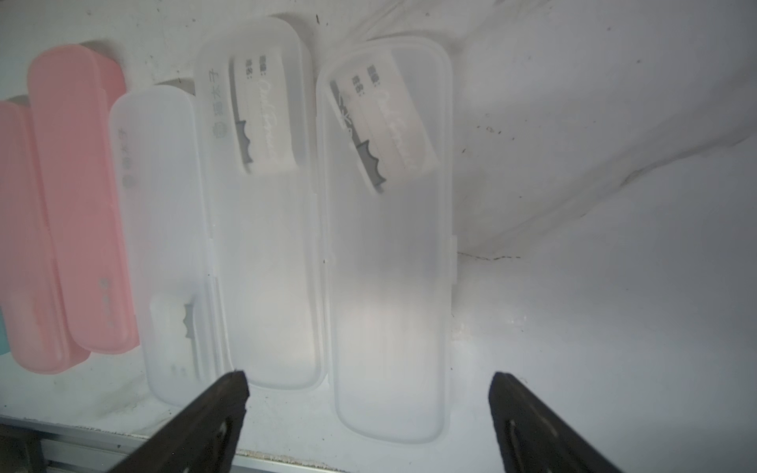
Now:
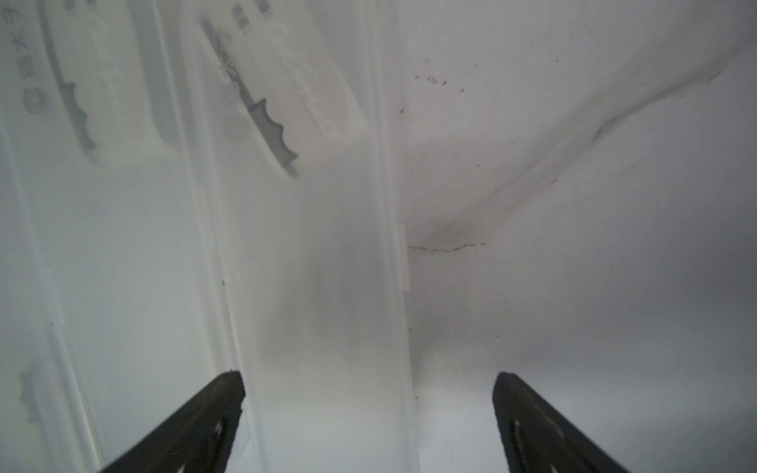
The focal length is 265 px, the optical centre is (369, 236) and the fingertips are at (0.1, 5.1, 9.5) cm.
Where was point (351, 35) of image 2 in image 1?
[434, 99]
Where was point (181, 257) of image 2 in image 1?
[297, 241]
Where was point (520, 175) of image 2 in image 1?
[554, 207]
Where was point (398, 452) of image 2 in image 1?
[433, 408]
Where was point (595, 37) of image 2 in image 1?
[629, 106]
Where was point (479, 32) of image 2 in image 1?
[531, 96]
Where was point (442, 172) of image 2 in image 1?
[491, 199]
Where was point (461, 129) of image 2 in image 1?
[509, 167]
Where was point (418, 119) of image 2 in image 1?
[476, 158]
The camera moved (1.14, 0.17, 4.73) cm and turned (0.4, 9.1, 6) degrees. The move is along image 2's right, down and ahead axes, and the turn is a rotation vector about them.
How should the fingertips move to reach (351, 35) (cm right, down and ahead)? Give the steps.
Match in image 1: (434, 99)
Lens distortion: small
Without the rotation = (434, 99) rotated by (-0.4, -9.1, -6) degrees = (377, 101)
Disparity in y = 101 - 35 = 66 px
Pixels from centre = 101 - 236 = -135 px
Depth = (focal length * move down - pixels from centre * move ahead) / disparity = (265 * 0.17 - (-135) * 4.73) / 66 = (45.05 - (-638.55)) / 66 = 683.6 / 66 = 10.4 cm
Right of the camera ~ -0.7 cm
Down from the camera ~ -7.4 cm
From the fingertips = (right, down, depth) - fingertips = (-0.7, -7.4, 10.4) - (0.1, 5.1, 9.5) = (-0.8, -12.5, 0.9) cm
Between the fingers? no
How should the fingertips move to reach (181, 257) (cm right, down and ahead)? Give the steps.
Match in image 1: (297, 241)
Lens distortion: small
Without the rotation = (297, 241) rotated by (-0.4, -9.1, -6) degrees = (250, 253)
Disparity in x = 250 - 181 = 69 px
Pixels from centre = 250 - 369 = -119 px
Depth = (focal length * move right - pixels from centre * move ahead) / disparity = (265 * 1.14 - (-119) * 4.73) / 69 = (302.1 - (-562.87)) / 69 = 864.97 / 69 = 12.5 cm
Right of the camera = (x - centre x) * depth / focal length = (181 - 369) * 12.5 / 265 = -8.9 cm
Down from the camera = (y - centre y) * depth / focal length = (257 - 236) * 12.5 / 265 = 1.0 cm
From the fingertips = (right, down, depth) - fingertips = (-8.9, 1.0, 12.5) - (0.1, 5.1, 9.5) = (-9.0, -4.1, 3.0) cm
Between the fingers? no
